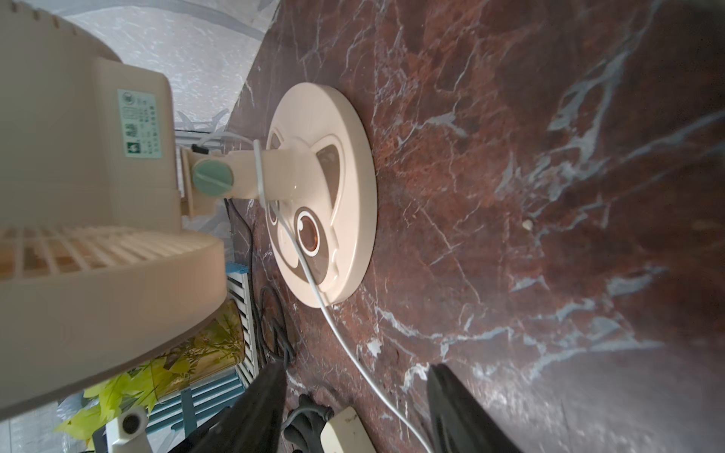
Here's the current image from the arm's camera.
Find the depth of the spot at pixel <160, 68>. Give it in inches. 17.3 in
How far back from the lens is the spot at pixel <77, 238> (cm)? 14.1 cm
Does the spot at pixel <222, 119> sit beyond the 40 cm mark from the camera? yep
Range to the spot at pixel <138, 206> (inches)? 6.9 in
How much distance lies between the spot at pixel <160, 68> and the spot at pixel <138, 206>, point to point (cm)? 40.4 cm
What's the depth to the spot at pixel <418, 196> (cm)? 17.2 cm
